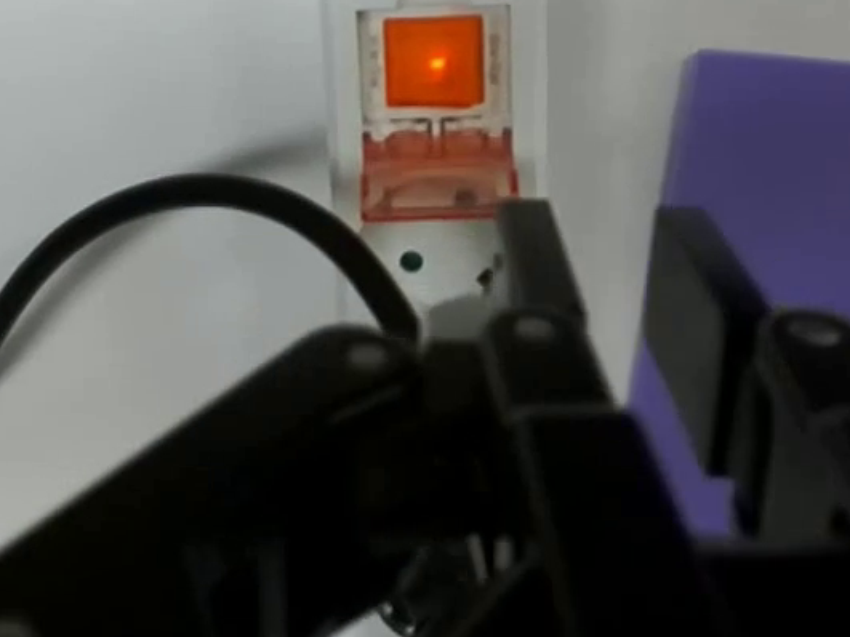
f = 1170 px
Does the width of the orange switch @ [429, 44] exceed 10 mm? yep
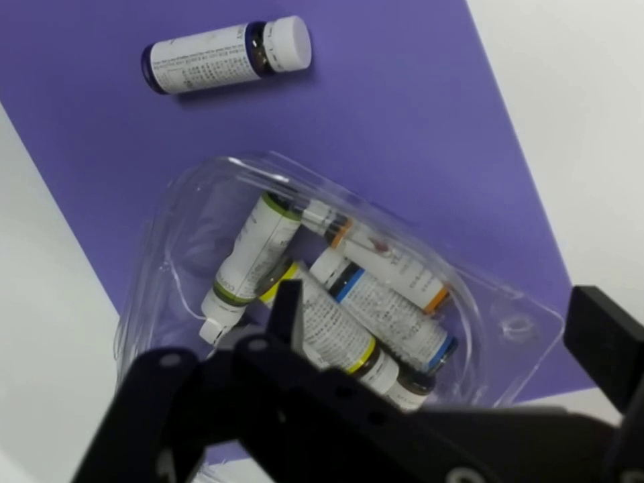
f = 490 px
Does the width of the bottle @ [392, 317] exceed 50 mm? nope
